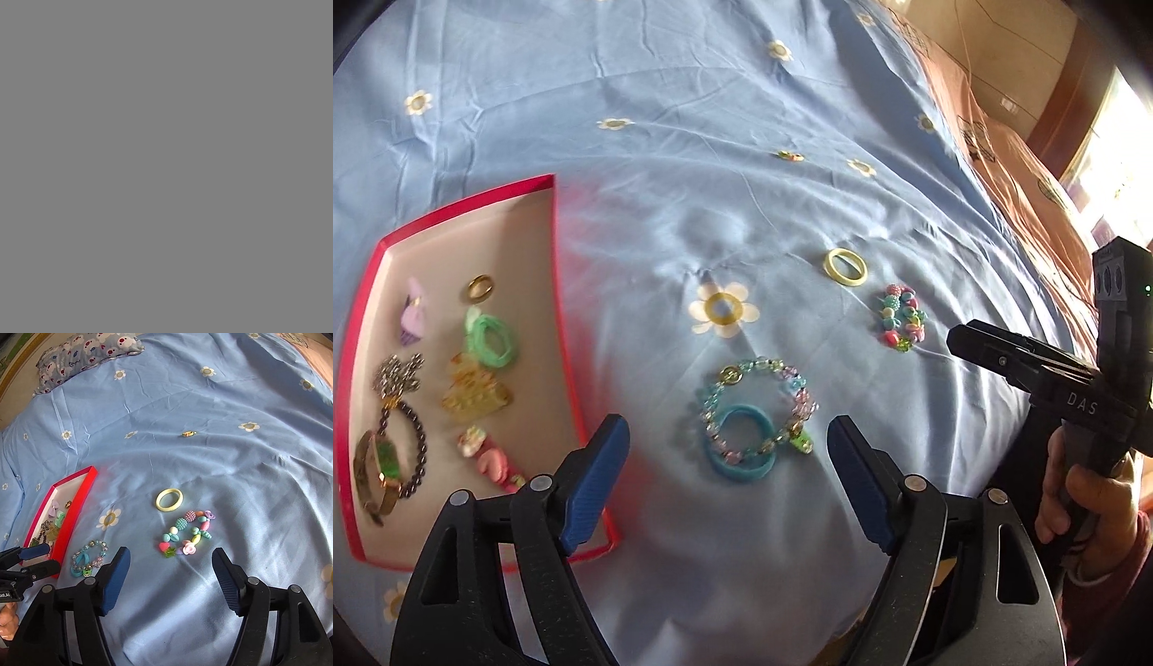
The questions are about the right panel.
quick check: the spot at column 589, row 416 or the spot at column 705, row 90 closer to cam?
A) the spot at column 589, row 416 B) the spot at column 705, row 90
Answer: A
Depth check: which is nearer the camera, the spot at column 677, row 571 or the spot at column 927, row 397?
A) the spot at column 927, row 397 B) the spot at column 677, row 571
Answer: B
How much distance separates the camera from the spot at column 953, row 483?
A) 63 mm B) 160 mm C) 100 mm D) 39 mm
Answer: B
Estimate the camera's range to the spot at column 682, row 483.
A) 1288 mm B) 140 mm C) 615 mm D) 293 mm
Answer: B
